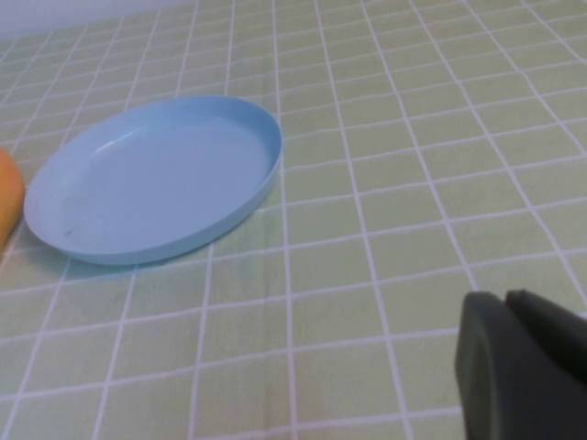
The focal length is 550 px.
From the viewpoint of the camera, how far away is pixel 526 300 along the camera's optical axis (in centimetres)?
11.1

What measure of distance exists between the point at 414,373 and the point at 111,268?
7.47 inches

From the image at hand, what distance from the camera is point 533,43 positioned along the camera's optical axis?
48.2 centimetres

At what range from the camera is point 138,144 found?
0.442 m

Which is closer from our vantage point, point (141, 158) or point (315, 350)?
point (315, 350)

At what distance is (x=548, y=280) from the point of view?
0.950 ft

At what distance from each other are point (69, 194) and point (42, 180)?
22 millimetres

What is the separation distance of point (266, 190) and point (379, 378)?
150 millimetres

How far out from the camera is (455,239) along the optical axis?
31.9 cm

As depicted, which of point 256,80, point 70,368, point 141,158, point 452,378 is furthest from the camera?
point 256,80

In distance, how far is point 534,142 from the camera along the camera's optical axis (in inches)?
14.87

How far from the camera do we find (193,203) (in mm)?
375

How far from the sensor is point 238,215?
1.131ft

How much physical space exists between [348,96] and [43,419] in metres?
0.322

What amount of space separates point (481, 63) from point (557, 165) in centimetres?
14.7

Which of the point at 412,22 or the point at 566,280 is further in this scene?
the point at 412,22

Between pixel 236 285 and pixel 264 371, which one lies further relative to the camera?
pixel 236 285

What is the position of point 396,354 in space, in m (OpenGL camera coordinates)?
(0.054, -0.062, -0.268)

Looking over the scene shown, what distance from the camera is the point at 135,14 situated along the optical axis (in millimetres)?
684

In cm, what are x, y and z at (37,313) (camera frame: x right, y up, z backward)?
(-14.2, -5.0, -31.8)

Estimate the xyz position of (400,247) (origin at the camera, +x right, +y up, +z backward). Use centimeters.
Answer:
(6.7, -1.3, -32.0)

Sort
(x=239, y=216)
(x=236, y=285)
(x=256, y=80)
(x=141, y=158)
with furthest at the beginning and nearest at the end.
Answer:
(x=256, y=80)
(x=141, y=158)
(x=239, y=216)
(x=236, y=285)

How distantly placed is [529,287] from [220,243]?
0.579ft
